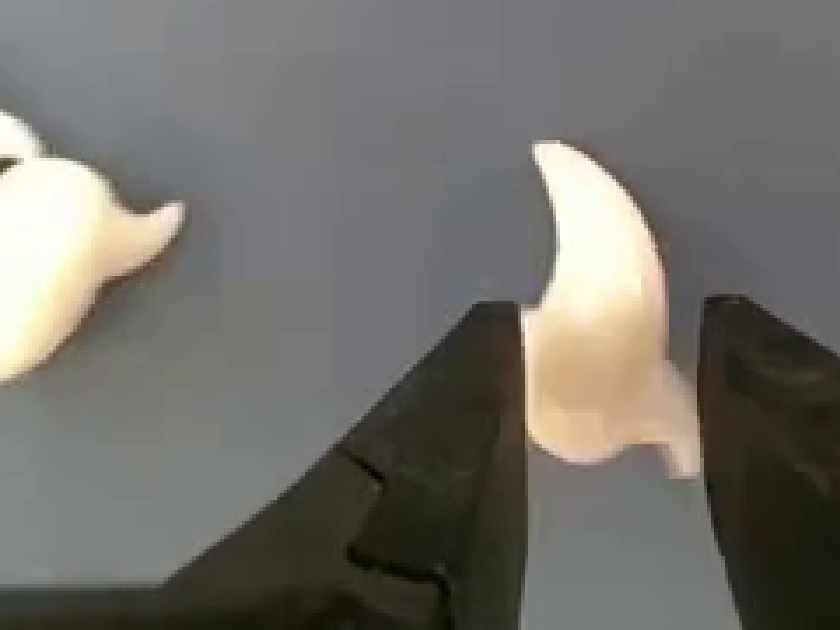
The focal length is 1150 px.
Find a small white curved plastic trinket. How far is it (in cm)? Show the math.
Location: (600, 320)
Endpoints: (599, 166), (614, 456)
Size in pixels = √((614 − 599)² + (456 − 166)²) = 290 px
Physical size ≈ 3.3 cm
Depth = focal length × physical size ÷ size in pixels = 1150 × 3.3 ÷ 290 = 13.1 cm
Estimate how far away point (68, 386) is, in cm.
13.0
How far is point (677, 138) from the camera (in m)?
0.118
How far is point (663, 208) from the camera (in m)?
0.120
